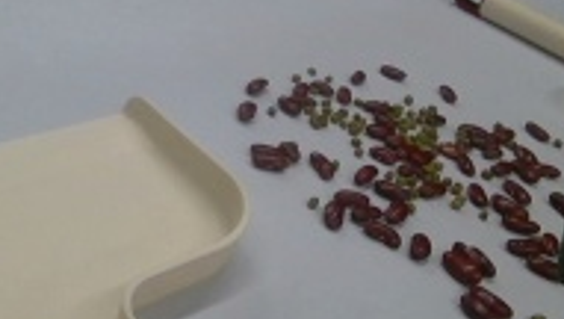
* **depth at the dustpan seen at (x=54, y=234):** 9 inches
* **closest between the beans seen at (x=408, y=181) and the spot at pixel (x=276, y=249):** the spot at pixel (x=276, y=249)
* **the spot at pixel (x=16, y=225) range from camera:** 9 inches
* **the spot at pixel (x=524, y=223)-the spot at pixel (x=208, y=181) closer to camera:** the spot at pixel (x=208, y=181)
* **distance from camera to the spot at pixel (x=63, y=187):** 10 inches
* **farther from camera (the spot at pixel (x=553, y=93) vs the spot at pixel (x=485, y=169)):** the spot at pixel (x=553, y=93)
